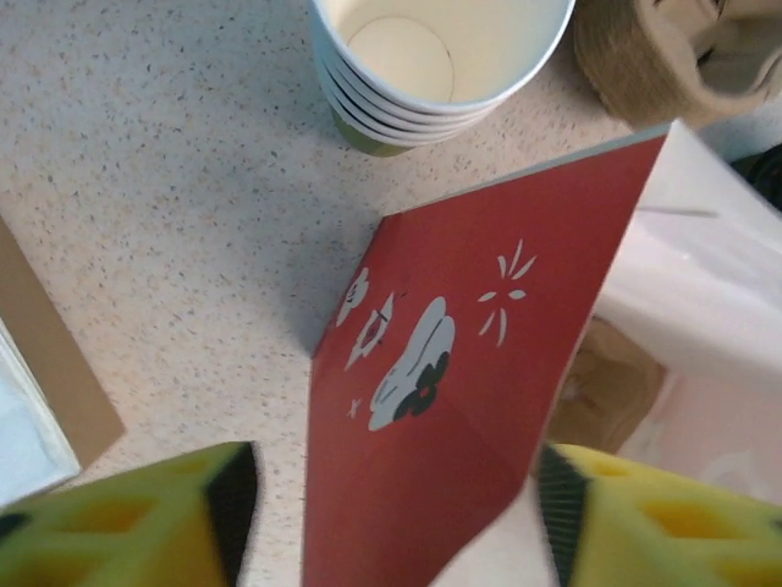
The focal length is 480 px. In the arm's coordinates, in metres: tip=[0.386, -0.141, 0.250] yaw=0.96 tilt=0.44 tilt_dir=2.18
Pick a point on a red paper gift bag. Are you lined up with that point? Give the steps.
Red paper gift bag: pixel (452, 336)
Where the gripper would land: (373, 401)
Offset right in the image: about 0.018 m
Offset up in the image: about 0.021 m
Image right, in the arm's axes = (cos(yaw), sin(yaw)) = (cos(0.96), sin(0.96)) = (0.574, 0.819)
Image up, in the arm's axes = (-sin(yaw), cos(yaw)) = (-0.819, 0.574)
Move = offset right * image right + offset up * image up = 0.018 * (0.574, 0.819) + 0.021 * (-0.819, 0.574) = (-0.007, 0.027) m
Target = tip + move = (0.386, -0.141) + (-0.007, 0.027) = (0.379, -0.114) m
Length of the move = sqrt((-0.007)^2 + 0.027^2) = 0.028 m
Lined up (within 0.02 m)? 0.028 >= 0.02, so no
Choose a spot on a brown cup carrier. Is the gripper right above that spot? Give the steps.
Brown cup carrier: pixel (642, 72)
Where the gripper would land: (373, 401)
Offset right in the image: about 0.157 m
Offset up in the image: about 0.143 m
Image right, in the arm's axes = (cos(yaw), sin(yaw)) = (cos(0.96), sin(0.96)) = (0.574, 0.819)
Image up, in the arm's axes = (-sin(yaw), cos(yaw)) = (-0.819, 0.574)
Move = offset right * image right + offset up * image up = 0.157 * (0.574, 0.819) + 0.143 * (-0.819, 0.574) = (-0.027, 0.211) m
Target = tip + move = (0.386, -0.141) + (-0.027, 0.211) = (0.359, 0.070) m
Length of the move = sqrt((-0.027)^2 + 0.211^2) = 0.213 m
Lined up (within 0.02 m)? 0.213 >= 0.02, so no
